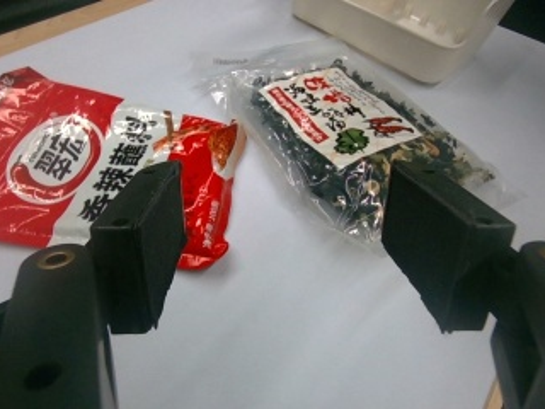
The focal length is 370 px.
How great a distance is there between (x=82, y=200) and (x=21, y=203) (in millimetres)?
42

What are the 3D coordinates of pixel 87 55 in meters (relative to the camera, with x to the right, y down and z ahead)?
(-0.196, -0.158, 0.384)

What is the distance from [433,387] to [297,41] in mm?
383

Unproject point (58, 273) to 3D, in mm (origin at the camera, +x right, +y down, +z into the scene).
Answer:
(-40, 13, 68)

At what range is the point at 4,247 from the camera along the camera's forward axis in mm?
244

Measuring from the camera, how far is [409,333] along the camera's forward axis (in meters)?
0.243

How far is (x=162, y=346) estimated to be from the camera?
21.9 centimetres

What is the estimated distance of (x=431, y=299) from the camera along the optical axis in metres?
0.090

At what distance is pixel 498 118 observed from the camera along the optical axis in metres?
0.395

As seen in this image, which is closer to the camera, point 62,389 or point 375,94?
point 62,389

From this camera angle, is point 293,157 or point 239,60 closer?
point 293,157

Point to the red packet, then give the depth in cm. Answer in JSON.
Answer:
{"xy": [72, 161], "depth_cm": 28.7}

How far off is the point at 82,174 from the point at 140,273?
0.786 feet

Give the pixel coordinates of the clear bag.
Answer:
(353, 135)

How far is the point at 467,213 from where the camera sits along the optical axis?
80mm

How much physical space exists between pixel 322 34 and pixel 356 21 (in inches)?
2.13

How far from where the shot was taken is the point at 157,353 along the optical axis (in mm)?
216

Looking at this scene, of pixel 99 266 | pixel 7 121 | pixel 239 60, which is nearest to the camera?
pixel 99 266

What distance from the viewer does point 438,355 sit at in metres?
0.237
